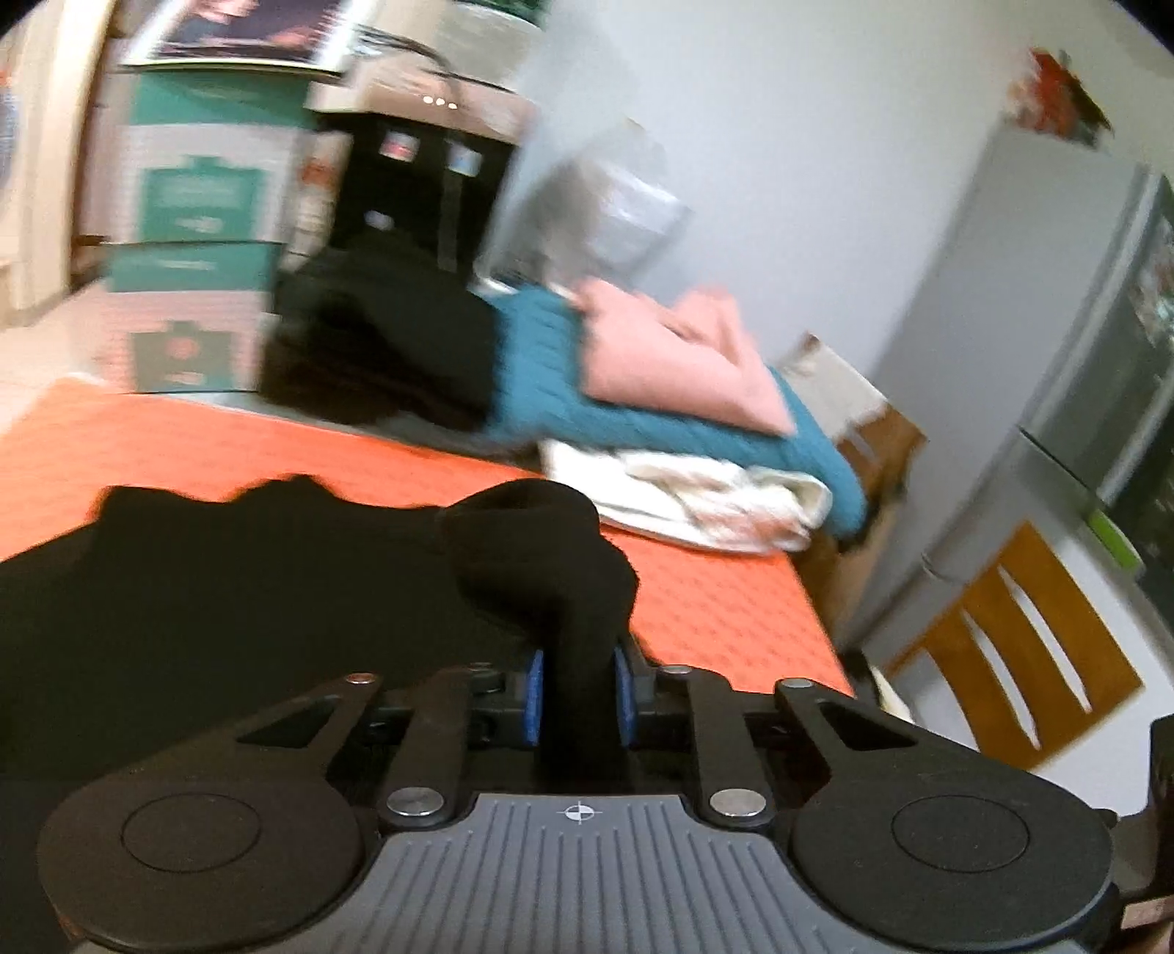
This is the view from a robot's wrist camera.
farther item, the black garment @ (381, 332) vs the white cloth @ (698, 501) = white cloth
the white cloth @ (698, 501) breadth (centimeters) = 7.7
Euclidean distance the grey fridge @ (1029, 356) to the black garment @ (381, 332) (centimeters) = 120.7
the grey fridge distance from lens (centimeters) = 84.5
